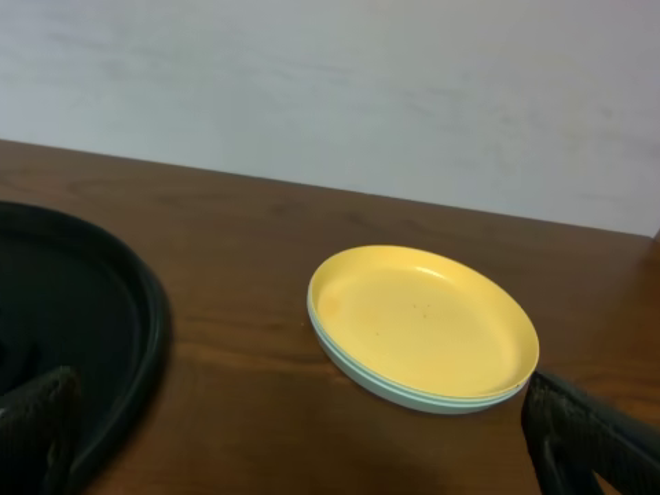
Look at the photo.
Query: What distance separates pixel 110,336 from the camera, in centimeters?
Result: Approx. 30.9 cm.
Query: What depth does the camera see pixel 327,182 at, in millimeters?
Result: Approx. 609 mm.
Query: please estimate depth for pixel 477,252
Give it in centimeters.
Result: Approx. 52.9 cm.
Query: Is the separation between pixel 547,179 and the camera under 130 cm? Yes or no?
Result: Yes.
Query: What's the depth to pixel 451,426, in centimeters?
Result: Approx. 30.3 cm.
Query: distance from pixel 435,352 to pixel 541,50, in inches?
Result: Approx. 15.7 in.
